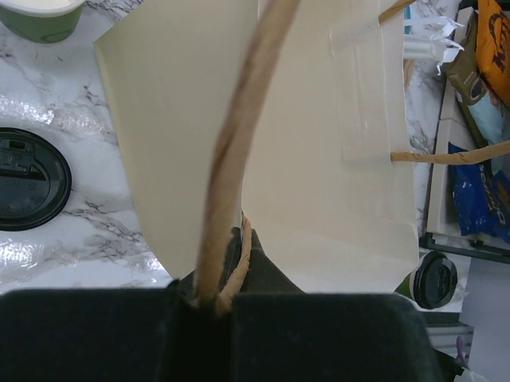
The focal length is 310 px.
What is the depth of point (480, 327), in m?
0.75
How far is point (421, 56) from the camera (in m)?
0.30
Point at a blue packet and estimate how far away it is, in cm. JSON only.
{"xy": [480, 194], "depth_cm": 58.6}
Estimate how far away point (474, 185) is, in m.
0.59
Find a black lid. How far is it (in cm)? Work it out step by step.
Location: (34, 169)
Endpoints: (35, 134), (35, 227)
Size in pixels = 227 − 134 = 93 px
True size ≈ 8.8 cm
Depth = focal length × true size ÷ size in pixels = 310 × 8.8 ÷ 93 = 29.3 cm
